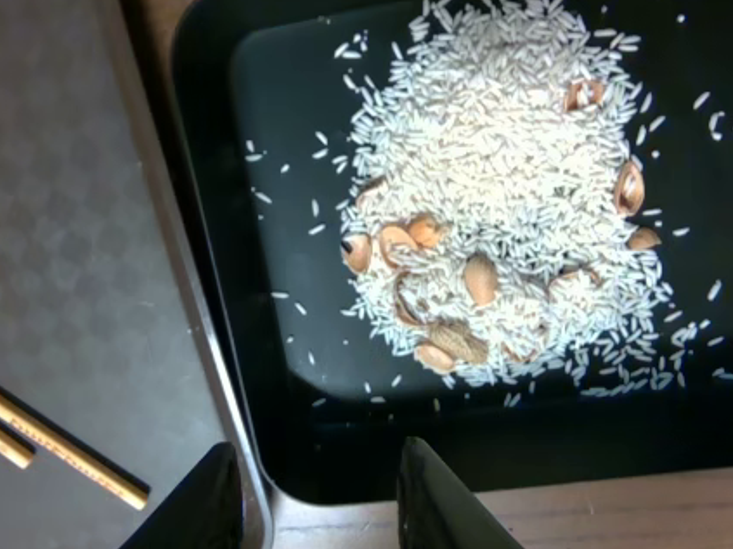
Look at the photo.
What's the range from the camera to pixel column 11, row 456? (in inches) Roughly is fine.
10 in.
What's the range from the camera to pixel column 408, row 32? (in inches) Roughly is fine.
8 in.
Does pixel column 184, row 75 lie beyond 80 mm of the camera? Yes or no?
Yes.
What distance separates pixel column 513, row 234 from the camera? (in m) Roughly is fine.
0.23 m.
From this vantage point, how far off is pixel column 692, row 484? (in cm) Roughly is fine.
27 cm.
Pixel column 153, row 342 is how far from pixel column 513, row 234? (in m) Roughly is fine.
0.16 m.
